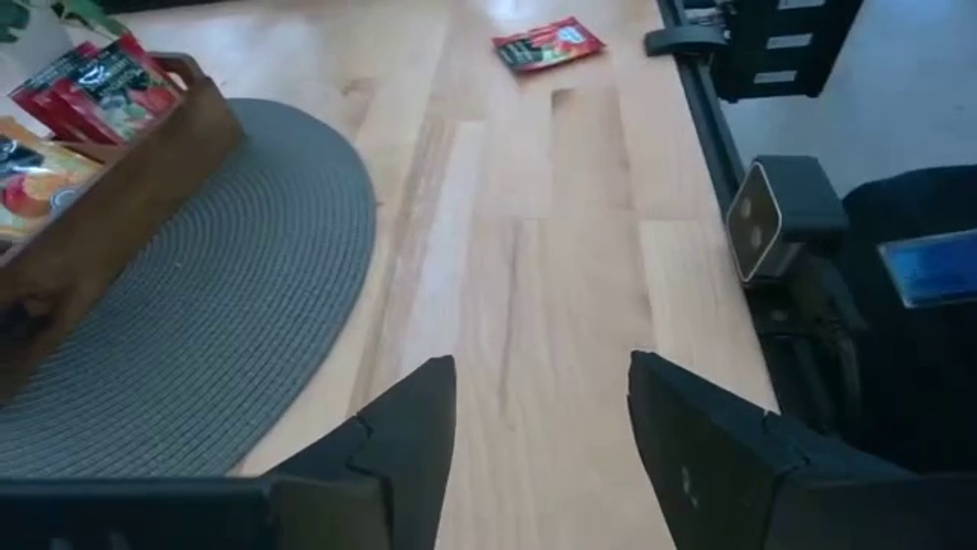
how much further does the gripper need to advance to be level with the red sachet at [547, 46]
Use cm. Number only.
34.4
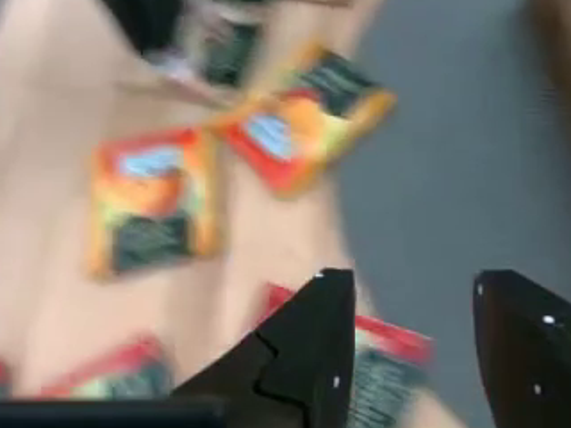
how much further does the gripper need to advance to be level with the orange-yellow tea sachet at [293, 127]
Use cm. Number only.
19.6
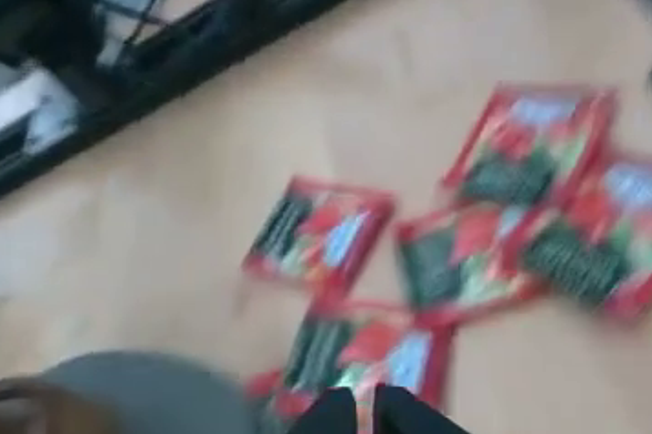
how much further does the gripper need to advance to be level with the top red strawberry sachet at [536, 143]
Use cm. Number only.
20.8
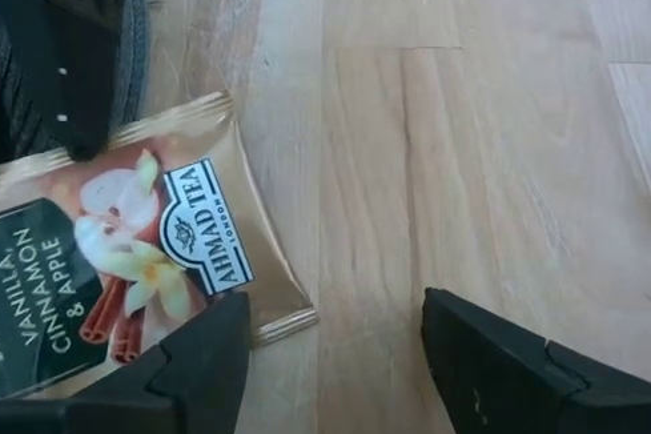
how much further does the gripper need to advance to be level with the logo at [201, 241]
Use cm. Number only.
0.7
